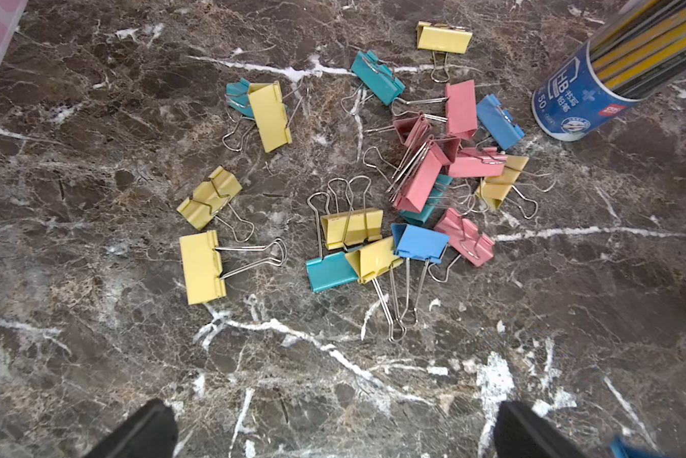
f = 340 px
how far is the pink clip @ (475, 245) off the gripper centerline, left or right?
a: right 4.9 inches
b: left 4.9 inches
a: right 4.9 inches
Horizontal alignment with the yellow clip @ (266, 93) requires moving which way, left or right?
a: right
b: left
b: left
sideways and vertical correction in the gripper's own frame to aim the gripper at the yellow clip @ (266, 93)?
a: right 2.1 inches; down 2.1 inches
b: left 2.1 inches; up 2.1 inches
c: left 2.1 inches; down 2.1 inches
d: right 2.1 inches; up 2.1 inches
b: left 2.1 inches; up 2.1 inches
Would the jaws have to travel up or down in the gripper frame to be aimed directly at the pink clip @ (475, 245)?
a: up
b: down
b: down
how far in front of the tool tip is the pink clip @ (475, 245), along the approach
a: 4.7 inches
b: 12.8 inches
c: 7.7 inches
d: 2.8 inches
c: 7.7 inches
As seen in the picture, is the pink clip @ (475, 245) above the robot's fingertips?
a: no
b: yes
b: yes
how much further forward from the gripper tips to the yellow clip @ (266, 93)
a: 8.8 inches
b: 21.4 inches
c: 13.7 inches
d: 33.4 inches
a: 8.8 inches
